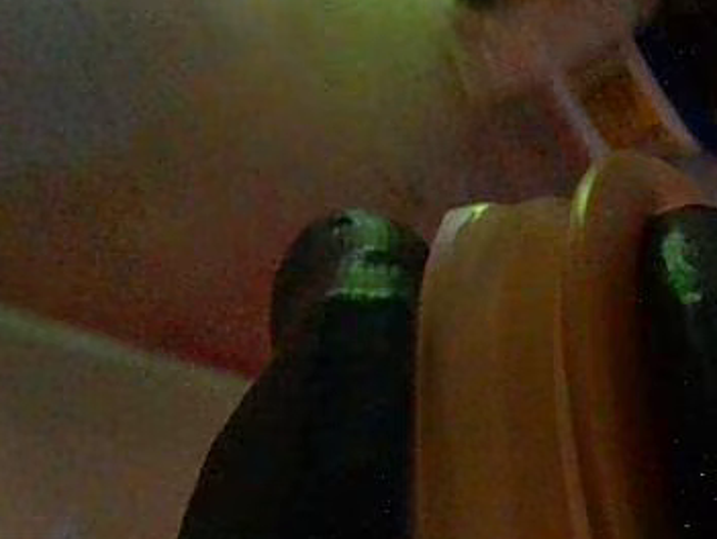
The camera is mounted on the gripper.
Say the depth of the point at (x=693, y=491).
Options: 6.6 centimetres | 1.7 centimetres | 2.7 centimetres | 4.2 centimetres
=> 6.6 centimetres
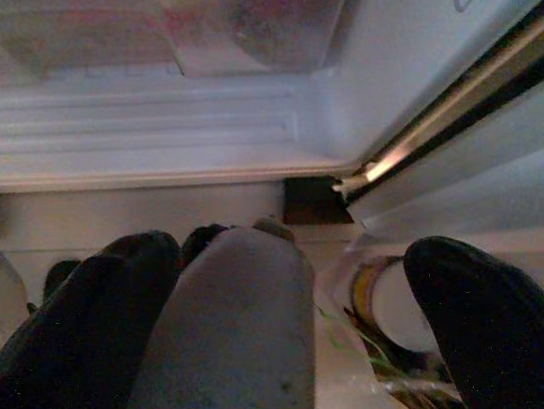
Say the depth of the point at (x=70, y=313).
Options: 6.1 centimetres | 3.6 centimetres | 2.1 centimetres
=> 6.1 centimetres
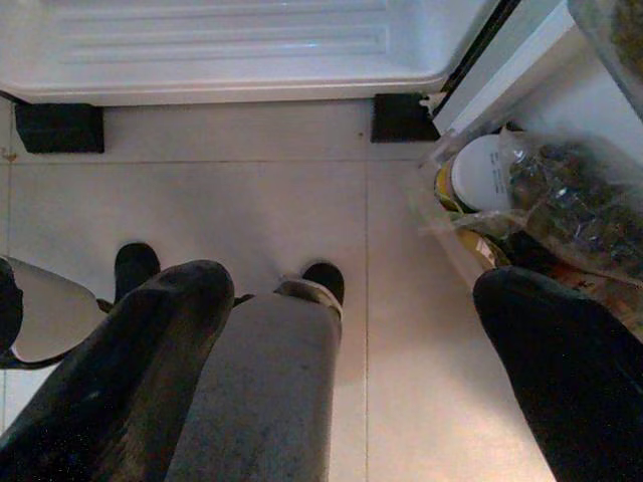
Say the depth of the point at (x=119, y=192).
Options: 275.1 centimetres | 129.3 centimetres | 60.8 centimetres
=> 60.8 centimetres
